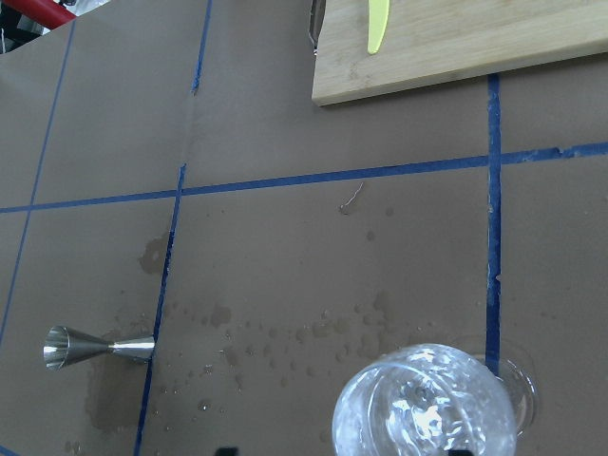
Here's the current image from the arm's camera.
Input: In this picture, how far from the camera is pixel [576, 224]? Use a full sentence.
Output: Pixel [576, 224] sits 33.9 centimeters from the camera.
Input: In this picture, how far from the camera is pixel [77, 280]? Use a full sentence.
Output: Pixel [77, 280] sits 68.1 centimeters from the camera.
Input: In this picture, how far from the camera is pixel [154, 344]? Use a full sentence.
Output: Pixel [154, 344] sits 55.7 centimeters from the camera.
